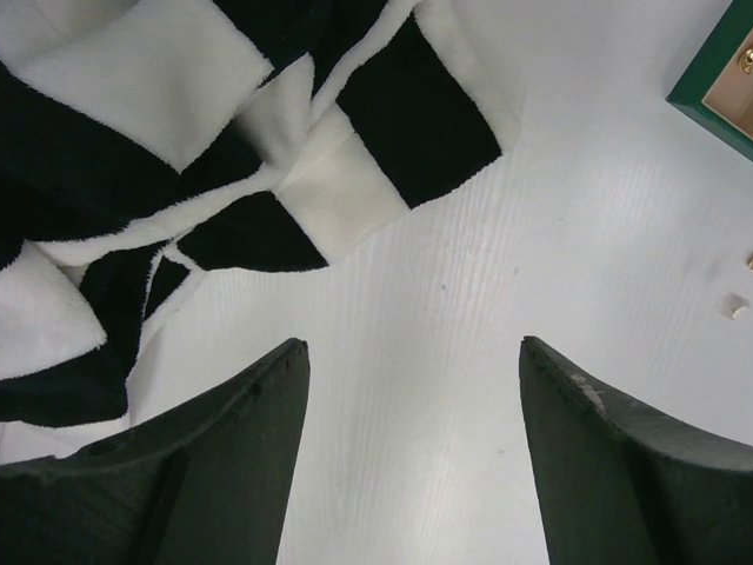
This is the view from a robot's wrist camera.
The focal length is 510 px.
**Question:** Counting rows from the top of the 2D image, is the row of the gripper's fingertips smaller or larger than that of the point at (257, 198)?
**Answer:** Larger

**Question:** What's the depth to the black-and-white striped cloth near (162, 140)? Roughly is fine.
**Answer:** 16 cm

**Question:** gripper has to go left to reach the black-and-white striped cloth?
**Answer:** Yes

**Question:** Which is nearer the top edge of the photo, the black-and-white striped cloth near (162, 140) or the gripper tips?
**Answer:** The black-and-white striped cloth near (162, 140)

